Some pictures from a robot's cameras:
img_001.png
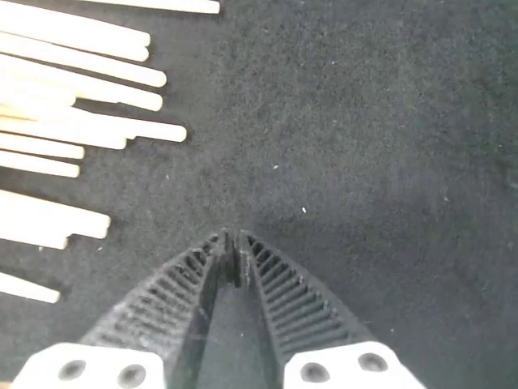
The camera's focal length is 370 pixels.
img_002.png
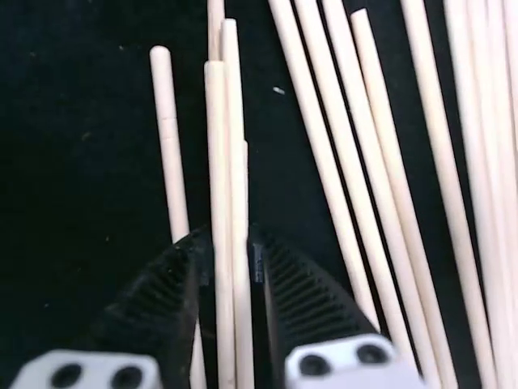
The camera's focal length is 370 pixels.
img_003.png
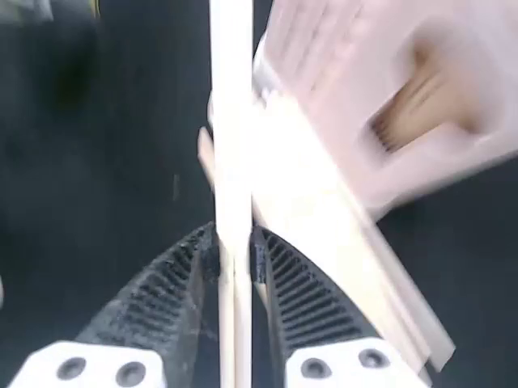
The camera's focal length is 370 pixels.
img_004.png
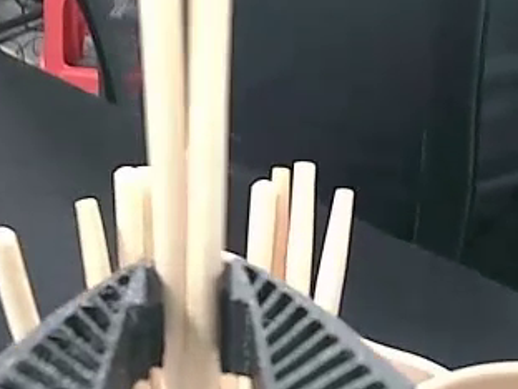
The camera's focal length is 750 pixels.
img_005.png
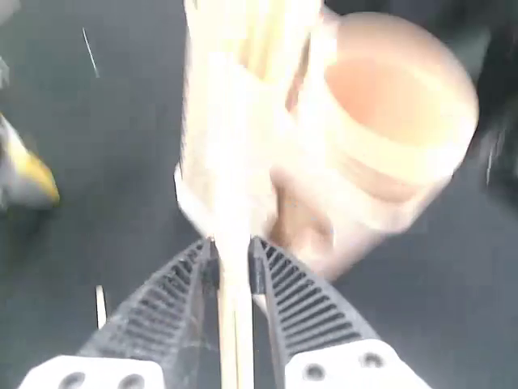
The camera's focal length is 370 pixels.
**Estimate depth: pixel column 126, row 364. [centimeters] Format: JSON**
{"result_cm": 7.5}

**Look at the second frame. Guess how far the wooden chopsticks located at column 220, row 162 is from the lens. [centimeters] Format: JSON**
{"result_cm": 11.5}

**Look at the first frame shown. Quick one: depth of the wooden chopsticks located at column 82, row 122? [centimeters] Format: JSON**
{"result_cm": 14.7}

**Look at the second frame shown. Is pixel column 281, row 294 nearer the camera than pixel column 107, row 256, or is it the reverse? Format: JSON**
{"result": "pixel column 281, row 294"}

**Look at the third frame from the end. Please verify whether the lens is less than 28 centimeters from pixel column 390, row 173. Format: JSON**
{"result": true}

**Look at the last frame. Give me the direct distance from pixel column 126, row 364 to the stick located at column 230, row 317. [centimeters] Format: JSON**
{"result_cm": 6.0}

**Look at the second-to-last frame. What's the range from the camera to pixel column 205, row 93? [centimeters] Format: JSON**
{"result_cm": 12.0}

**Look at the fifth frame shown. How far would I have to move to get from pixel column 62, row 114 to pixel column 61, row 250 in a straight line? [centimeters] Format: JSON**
{"result_cm": 12.7}

